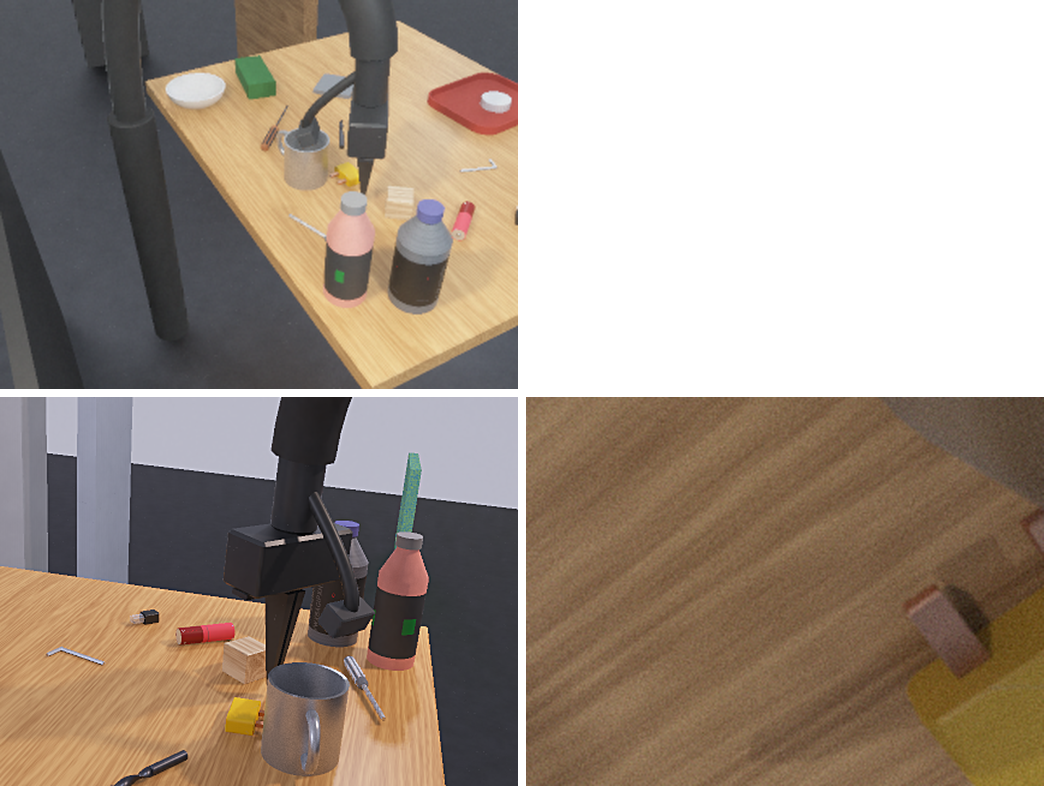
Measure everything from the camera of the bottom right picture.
In this image, the depth of point (661, 774) is roughly 0.130 m.
From the viewpoint of this photo, point (682, 427) is 0.107 m away.
In this image, the depth of point (582, 603) is roughly 0.116 m.
The distance between the lens and point (917, 453) is 0.112 m.
